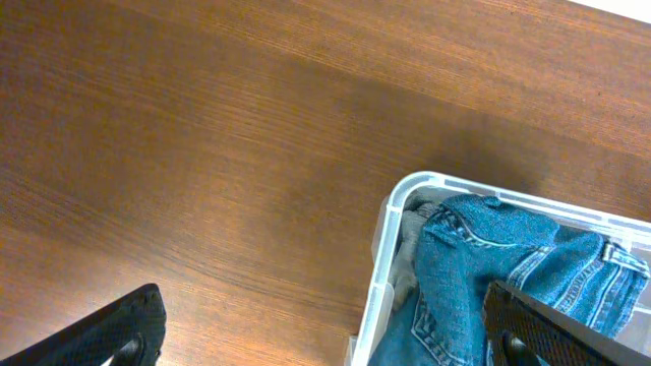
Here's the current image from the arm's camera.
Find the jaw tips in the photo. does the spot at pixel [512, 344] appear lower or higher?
Lower.

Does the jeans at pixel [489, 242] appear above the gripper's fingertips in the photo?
Yes.

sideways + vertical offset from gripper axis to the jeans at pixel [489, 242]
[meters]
Right 0.121 m; down 0.074 m.

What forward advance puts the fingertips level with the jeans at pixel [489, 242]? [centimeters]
~12.9 cm.

